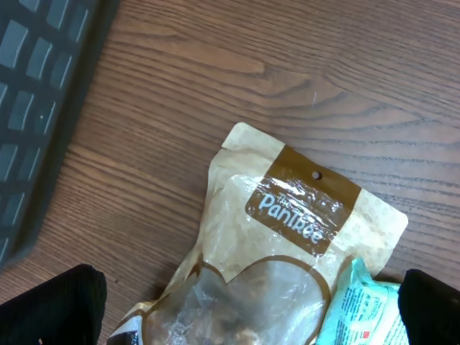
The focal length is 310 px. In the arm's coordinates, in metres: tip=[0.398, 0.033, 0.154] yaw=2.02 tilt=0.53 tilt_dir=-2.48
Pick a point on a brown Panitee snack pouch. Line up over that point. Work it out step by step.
Brown Panitee snack pouch: at (293, 220)
Going straight down, the gripper lands at: (269, 229)
Offset right in the image ~ 0.019 m
Offset up in the image ~ 0.007 m
Image right, in the arm's axes = (cos(yaw), sin(yaw)) = (cos(2.02), sin(2.02)) = (-0.434, 0.901)
Image up, in the arm's axes = (-sin(yaw), cos(yaw)) = (-0.901, -0.434)
Move = offset right * image right + offset up * image up = 0.019 * (-0.434, 0.901) + 0.007 * (-0.901, -0.434) = (-0.015, 0.014) m
Goal = tip + move = (0.398, 0.033) + (-0.015, 0.014) = (0.383, 0.047) m
Distance to move = sqrt((-0.015)**2 + 0.014**2) = 0.021 m
Lined up before moving (within 0.02 m)? 0.021 >= 0.02, so no
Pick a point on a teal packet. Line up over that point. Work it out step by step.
Teal packet: at (361, 322)
Going straight down, the gripper lands at: (269, 229)
Offset right in the image ~ 0.065 m
Offset up in the image ~ -0.061 m
Image right, in the arm's axes = (cos(yaw), sin(yaw)) = (cos(2.02), sin(2.02)) = (-0.434, 0.901)
Image up, in the arm's axes = (-sin(yaw), cos(yaw)) = (-0.901, -0.434)
Move = offset right * image right + offset up * image up = 0.065 * (-0.434, 0.901) + (-0.061) * (-0.901, -0.434) = (0.027, 0.085) m
Goal = tip + move = (0.398, 0.033) + (0.027, 0.085) = (0.425, 0.118) m
Distance to move = sqrt(0.027**2 + 0.085**2) = 0.089 m
Lined up before moving (within 0.02 m)? 0.089 >= 0.02, so no
